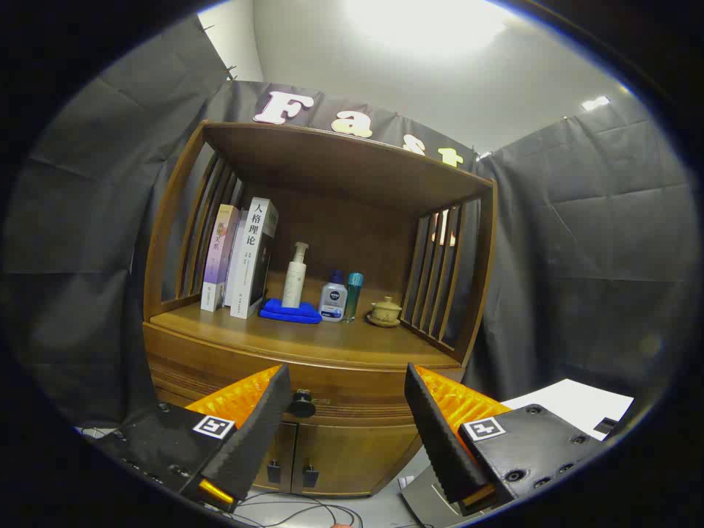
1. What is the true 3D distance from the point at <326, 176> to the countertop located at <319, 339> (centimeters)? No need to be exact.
The distance is about 41 cm.
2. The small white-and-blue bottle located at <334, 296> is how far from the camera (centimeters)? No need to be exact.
Close to 56 cm.
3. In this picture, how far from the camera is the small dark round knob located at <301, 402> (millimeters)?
It's 253 mm away.
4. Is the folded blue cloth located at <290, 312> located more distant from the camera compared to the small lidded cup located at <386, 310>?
No
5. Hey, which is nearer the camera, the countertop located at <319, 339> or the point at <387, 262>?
The countertop located at <319, 339>.
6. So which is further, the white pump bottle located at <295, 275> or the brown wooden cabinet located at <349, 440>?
The white pump bottle is further.
